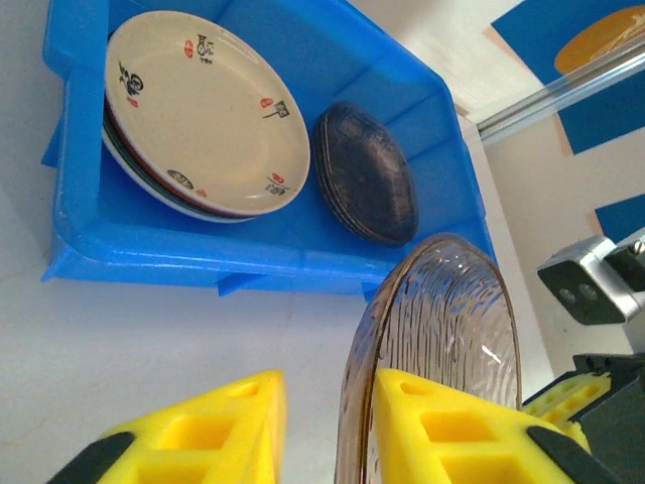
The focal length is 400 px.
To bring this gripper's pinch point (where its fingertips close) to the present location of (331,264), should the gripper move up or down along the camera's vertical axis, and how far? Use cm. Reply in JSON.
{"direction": "up", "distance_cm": 2.2}

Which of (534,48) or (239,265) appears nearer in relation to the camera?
(239,265)

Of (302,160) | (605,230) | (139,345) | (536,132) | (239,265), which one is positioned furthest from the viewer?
(536,132)

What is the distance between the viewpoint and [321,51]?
14.09 inches

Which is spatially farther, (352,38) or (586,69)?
(586,69)

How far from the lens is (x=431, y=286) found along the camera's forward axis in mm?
151

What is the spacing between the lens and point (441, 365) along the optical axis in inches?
6.21

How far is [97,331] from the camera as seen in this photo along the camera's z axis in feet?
0.701

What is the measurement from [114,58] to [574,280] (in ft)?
0.927

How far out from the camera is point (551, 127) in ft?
2.546

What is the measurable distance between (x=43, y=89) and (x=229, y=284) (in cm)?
16.0

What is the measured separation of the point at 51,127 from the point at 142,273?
105mm

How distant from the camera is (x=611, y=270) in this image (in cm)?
19.3

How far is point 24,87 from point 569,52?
2.577 feet

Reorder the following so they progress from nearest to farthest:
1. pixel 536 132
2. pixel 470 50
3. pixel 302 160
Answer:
pixel 302 160 < pixel 470 50 < pixel 536 132

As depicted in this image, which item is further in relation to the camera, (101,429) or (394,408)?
(101,429)

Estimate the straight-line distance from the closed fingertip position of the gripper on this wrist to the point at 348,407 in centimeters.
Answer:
0.7

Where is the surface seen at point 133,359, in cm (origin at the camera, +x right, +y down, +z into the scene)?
(-10.7, 6.7, 22.2)

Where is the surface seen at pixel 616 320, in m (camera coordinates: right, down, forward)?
(0.146, 0.039, 0.196)

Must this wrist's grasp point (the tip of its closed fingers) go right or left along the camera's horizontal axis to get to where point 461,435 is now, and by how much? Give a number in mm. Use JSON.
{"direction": "right", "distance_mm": 24}

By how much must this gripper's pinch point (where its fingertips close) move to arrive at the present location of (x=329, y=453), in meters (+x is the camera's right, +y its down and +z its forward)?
(0.003, 0.124, 0.202)

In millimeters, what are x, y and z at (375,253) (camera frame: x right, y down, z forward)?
(53, 12, 401)

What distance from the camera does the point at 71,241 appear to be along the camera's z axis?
137mm

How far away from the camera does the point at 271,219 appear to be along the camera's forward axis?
32.1 centimetres

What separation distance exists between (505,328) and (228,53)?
0.268 metres

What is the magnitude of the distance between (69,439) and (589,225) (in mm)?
812

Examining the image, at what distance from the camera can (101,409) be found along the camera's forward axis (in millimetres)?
204
